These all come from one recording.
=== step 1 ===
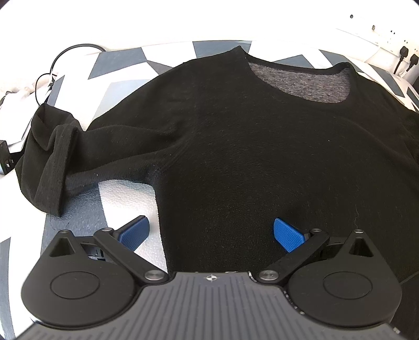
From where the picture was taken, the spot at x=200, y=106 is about 21 cm away.
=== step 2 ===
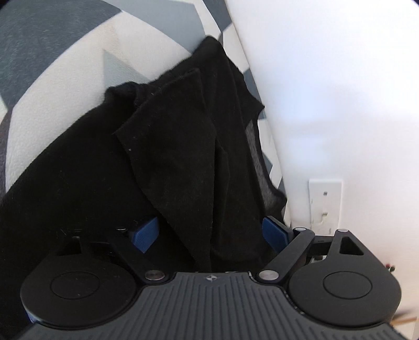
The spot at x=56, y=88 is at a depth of 9 cm.
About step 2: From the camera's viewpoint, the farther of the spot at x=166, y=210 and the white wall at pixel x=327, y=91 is the white wall at pixel x=327, y=91.
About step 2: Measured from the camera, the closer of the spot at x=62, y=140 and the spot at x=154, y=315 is the spot at x=154, y=315.
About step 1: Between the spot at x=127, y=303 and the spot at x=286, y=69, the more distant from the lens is the spot at x=286, y=69.
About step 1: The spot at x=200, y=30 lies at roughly 29 cm from the camera.
